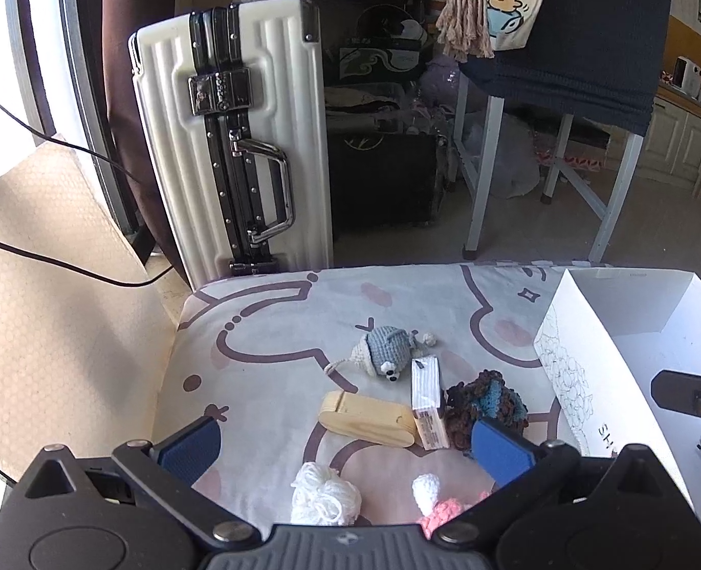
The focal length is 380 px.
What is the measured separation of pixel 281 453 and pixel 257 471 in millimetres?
29

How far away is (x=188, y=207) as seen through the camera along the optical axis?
0.48 m

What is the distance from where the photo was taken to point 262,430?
0.35 metres

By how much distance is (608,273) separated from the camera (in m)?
0.36

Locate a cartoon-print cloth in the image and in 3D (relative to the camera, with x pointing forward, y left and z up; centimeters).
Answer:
(270, 326), at (45.5, 9.7, -5.0)

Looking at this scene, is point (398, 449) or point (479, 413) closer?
point (479, 413)

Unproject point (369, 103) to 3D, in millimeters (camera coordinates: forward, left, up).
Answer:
(910, -49, 473)

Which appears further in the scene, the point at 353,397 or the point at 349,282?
the point at 349,282

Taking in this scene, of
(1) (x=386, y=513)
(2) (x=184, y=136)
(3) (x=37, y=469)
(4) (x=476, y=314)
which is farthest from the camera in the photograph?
(4) (x=476, y=314)

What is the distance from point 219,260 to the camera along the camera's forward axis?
1.761ft

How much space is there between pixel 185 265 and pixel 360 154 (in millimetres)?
462

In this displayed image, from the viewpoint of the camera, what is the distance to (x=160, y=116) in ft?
1.28

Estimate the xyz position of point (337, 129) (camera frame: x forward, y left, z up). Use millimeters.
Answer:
(795, 27, 345)

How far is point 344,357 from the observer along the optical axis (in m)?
0.42

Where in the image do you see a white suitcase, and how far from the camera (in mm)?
[229,137], 414 mm

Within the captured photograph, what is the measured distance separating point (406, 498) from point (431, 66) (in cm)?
123.0

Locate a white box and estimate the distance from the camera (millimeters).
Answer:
[618, 306], 400 millimeters

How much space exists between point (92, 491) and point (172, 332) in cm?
45.5

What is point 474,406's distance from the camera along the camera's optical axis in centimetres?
29.4

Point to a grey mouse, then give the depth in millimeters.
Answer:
(386, 352), 371 millimeters

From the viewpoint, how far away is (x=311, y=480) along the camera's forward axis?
26.6 cm
